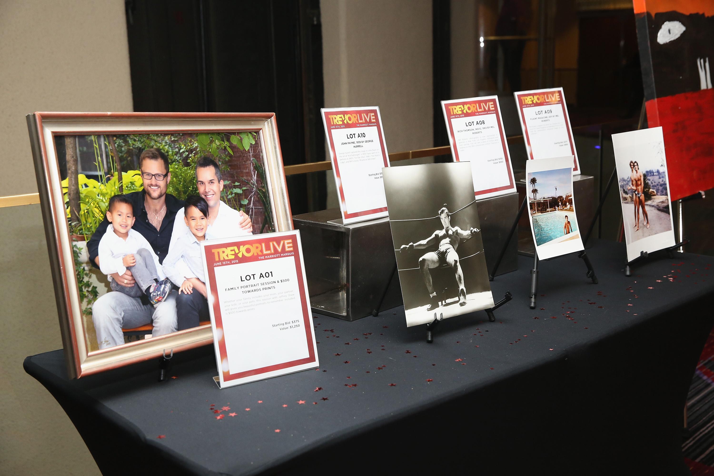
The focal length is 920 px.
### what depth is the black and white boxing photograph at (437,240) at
From the viewpoint of this photo, the black and white boxing photograph at (437,240) is 209 cm away.

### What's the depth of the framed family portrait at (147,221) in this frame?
The scene depth at the framed family portrait at (147,221) is 186 cm.

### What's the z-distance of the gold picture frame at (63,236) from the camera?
The distance from the camera to the gold picture frame at (63,236) comes out to 174 cm.

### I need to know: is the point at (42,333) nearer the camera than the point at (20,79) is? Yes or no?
yes

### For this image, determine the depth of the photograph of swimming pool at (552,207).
The distance between the lens and the photograph of swimming pool at (552,207) is 235 cm.

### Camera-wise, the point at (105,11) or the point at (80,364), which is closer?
Of the two, the point at (105,11) and the point at (80,364), the one nearest the camera is the point at (80,364).

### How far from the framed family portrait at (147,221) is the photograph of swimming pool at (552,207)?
The photograph of swimming pool at (552,207) and the framed family portrait at (147,221) are 105 cm apart.

